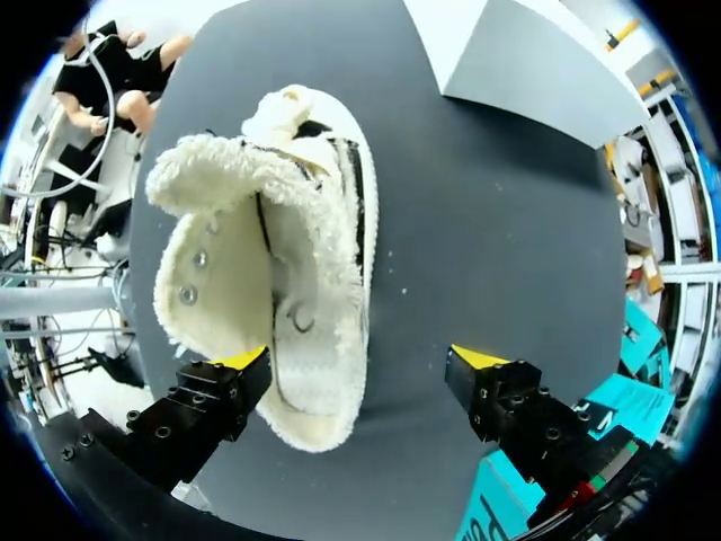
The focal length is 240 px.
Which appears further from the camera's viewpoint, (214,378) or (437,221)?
(437,221)

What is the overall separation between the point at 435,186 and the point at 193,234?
7.01 inches

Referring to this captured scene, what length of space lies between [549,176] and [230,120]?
34.8cm

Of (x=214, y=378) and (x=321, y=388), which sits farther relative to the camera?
(x=321, y=388)

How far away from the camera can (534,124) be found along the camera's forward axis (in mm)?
193

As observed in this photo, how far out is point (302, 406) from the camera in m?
0.162

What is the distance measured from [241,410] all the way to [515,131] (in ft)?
1.062

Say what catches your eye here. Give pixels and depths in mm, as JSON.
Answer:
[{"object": "dark table", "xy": [496, 204], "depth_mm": 187}]

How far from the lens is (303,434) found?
13.6cm

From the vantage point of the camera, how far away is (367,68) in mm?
190

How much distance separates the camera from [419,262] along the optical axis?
183 millimetres

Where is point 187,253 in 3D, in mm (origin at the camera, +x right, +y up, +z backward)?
(-81, 7, -91)

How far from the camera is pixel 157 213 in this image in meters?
0.178

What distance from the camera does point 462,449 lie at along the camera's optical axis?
17.8 cm

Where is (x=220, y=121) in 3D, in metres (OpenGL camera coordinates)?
(-0.147, 0.153, -0.184)

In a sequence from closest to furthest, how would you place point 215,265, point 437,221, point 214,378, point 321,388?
point 214,378 → point 215,265 → point 321,388 → point 437,221

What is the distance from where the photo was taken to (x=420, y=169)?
0.186 meters

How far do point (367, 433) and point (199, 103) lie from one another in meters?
0.397
